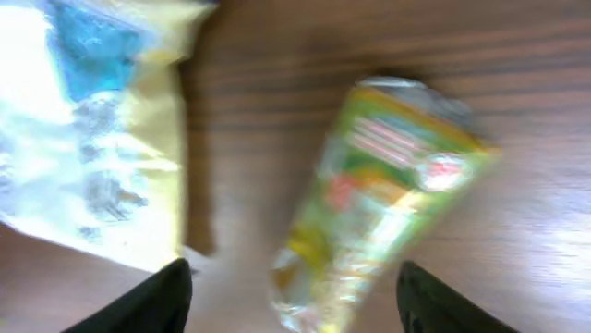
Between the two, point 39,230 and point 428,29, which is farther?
point 39,230

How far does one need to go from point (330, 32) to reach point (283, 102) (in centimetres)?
4.3

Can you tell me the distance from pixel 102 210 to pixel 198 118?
79 mm

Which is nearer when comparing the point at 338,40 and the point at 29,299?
the point at 338,40

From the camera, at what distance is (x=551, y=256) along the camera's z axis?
0.497ft

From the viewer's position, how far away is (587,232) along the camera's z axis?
14.3 centimetres

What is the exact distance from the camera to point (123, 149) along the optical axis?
169mm

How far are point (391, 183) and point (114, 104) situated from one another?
14.4 cm

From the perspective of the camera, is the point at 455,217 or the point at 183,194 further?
the point at 183,194

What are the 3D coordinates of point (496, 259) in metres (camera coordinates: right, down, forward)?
(0.110, 0.051, 0.161)

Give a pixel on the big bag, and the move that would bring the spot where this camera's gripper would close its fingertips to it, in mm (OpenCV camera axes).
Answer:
(92, 120), offset (-109, -59, 68)

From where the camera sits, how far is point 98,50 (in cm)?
12.9

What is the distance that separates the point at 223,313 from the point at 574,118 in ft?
0.83

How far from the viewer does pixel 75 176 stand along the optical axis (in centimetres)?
17.2

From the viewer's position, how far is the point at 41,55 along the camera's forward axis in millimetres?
130

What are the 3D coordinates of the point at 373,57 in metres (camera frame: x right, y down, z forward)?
(0.039, -0.052, 0.145)

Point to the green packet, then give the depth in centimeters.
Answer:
(388, 185), 12.4 centimeters

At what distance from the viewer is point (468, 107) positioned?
0.458 ft

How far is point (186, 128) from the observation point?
7.53 inches
